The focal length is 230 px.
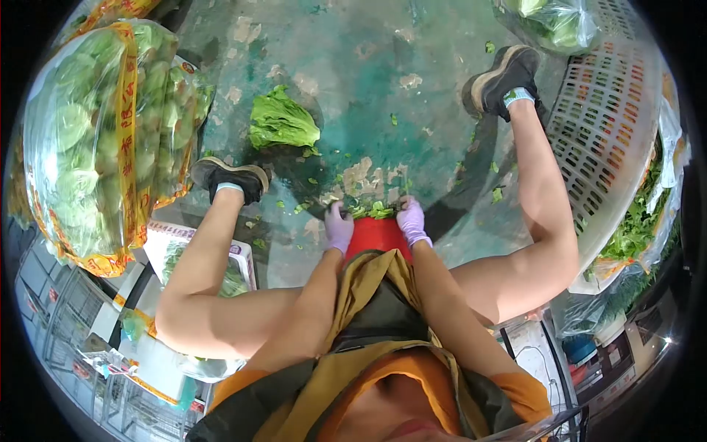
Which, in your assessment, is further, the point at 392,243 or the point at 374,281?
the point at 392,243

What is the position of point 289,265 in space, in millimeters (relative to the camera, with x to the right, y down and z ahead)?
(-233, 174, 770)

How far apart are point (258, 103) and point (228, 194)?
22.2 cm

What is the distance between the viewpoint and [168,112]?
28.7 centimetres

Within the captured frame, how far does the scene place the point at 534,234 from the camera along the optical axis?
0.331 meters

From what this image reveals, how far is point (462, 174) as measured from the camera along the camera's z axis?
56.2 centimetres

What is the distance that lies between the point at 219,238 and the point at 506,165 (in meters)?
0.749

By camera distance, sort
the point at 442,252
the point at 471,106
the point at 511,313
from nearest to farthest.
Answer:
the point at 511,313 → the point at 471,106 → the point at 442,252

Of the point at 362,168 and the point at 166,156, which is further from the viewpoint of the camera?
the point at 362,168

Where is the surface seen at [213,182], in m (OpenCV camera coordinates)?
(-0.342, -0.082, 0.463)

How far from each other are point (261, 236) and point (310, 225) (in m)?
0.184

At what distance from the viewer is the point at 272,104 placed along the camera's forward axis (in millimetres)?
391

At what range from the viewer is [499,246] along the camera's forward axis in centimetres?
75.0

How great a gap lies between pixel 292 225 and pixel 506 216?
0.723 m

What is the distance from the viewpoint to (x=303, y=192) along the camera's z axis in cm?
60.4

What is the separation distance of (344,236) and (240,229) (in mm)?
391

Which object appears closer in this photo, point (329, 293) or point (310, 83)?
point (329, 293)

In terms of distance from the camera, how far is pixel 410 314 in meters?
0.384

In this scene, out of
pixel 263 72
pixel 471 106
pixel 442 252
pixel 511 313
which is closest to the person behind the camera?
pixel 511 313

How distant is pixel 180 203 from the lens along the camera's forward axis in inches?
24.01

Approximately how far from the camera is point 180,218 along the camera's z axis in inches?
25.46

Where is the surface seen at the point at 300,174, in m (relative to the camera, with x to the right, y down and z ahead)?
(-0.142, -0.112, 0.571)

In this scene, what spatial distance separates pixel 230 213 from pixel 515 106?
655 millimetres
